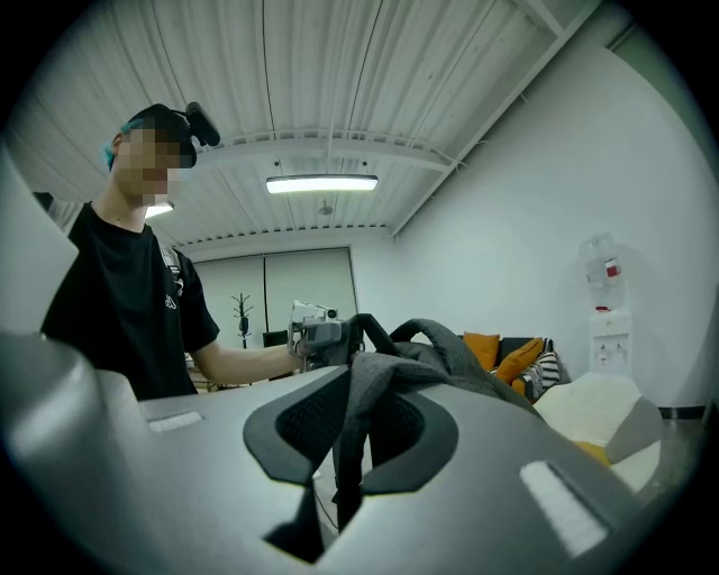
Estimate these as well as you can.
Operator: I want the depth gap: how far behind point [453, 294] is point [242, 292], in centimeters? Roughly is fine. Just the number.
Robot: 66
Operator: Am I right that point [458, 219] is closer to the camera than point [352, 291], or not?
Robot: Yes.
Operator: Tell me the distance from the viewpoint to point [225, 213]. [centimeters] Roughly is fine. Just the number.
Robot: 213
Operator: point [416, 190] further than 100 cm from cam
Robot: Yes.
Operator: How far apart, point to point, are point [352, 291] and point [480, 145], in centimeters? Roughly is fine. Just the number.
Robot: 298
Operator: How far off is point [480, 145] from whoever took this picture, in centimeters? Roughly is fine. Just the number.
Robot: 134
